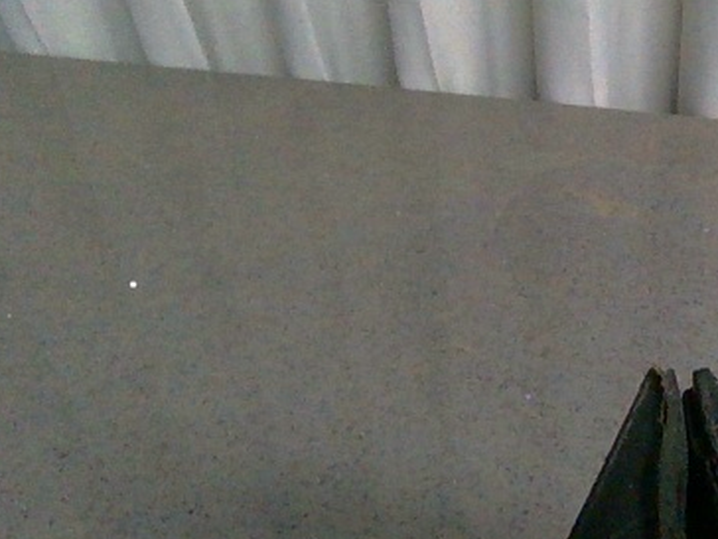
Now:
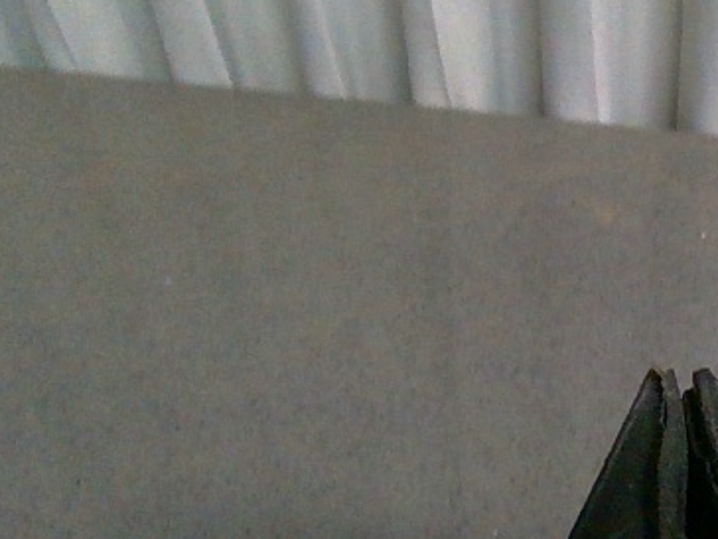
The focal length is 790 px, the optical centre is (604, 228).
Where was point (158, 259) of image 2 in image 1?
[124, 256]
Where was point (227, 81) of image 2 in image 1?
[204, 64]
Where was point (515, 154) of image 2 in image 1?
[507, 142]
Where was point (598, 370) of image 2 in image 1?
[593, 379]
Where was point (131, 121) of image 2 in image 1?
[103, 107]
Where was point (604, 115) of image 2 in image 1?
[601, 99]
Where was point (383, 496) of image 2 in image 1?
[356, 523]
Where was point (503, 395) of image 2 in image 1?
[490, 408]
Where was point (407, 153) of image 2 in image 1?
[393, 140]
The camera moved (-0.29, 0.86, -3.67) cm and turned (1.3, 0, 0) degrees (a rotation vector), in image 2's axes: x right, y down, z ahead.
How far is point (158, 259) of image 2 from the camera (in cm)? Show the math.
Match in image 1: (124, 256)
Lens distortion: small
Without the rotation = (124, 256) rotated by (-1.3, 0, 0) degrees = (123, 274)
Shift in x = 123 − 158 = -35 px
Pixels from centre = 123 − 604 = -481 px
Depth = (focal length × move right − pixels from centre × move ahead) / shift = (790 × (-0.29) − (-481) × (-3.67)) / (-35) = (-229.1 − 1765.27) / (-35) = -1994.37 / (-35) = 57.0 cm
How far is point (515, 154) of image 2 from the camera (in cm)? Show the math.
Match in image 1: (507, 142)
Lens distortion: small
Without the rotation = (507, 142) rotated by (-1.3, 0, 0) degrees = (507, 160)
Shift in x = 507 − 515 = -8 px, too small to triangulate
Depth ≈ 73.1 cm
